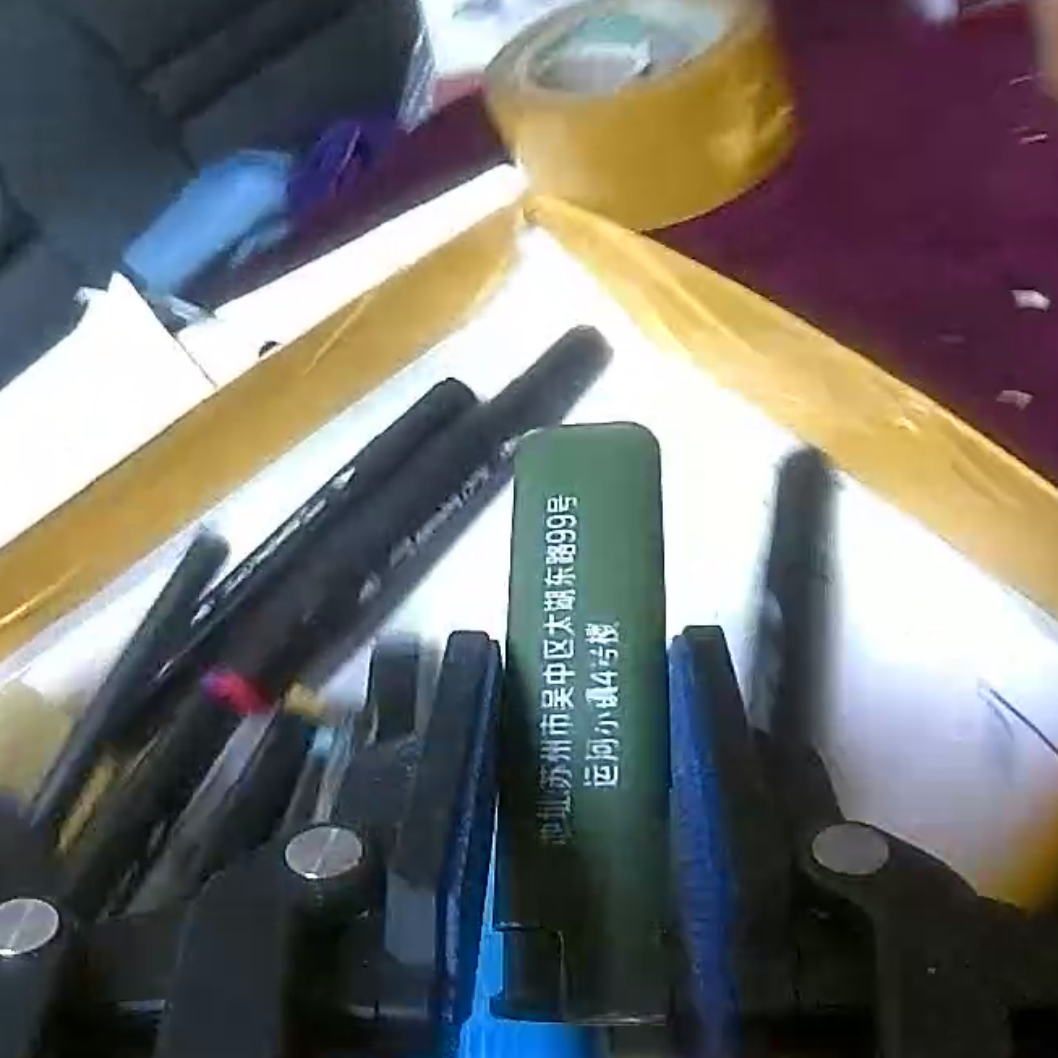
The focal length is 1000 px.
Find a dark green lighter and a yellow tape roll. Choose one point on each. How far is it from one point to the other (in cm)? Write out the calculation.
Dark green lighter: at (584, 661), depth: about 11.8 cm
Yellow tape roll: at (645, 94), depth: about 31.4 cm
Gap in the image plane: about 13.5 cm
Depth gap = 31.4 - 11.8 = 19.6 cm
Distance = sqrt(gap in the image plane^2 + depth gap^2) = sqrt(13.5^2 + 19.6^2) = 23.8 cm
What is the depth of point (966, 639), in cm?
19.6
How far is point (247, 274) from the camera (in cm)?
39.2
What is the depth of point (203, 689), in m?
0.234
